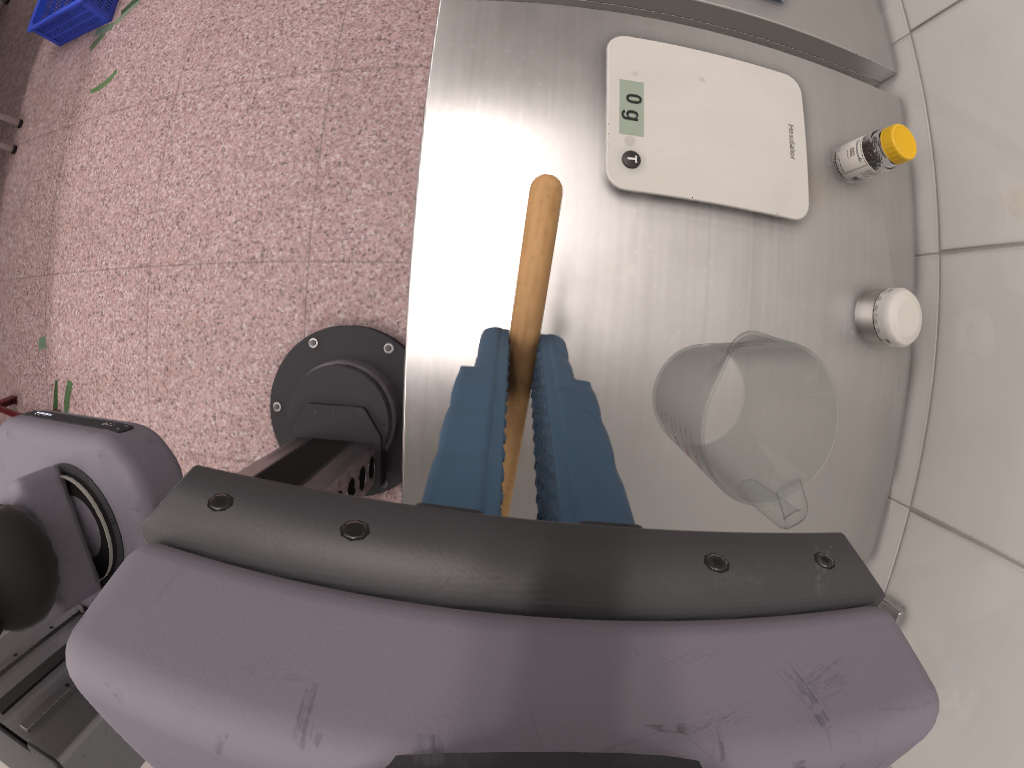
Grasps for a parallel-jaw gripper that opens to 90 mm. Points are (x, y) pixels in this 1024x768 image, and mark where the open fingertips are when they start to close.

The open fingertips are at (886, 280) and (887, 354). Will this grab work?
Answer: Yes

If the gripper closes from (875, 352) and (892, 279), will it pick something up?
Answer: Yes

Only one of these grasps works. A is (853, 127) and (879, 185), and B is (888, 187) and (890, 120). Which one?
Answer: B

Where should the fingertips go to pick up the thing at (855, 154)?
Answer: [[870, 121], [896, 178]]

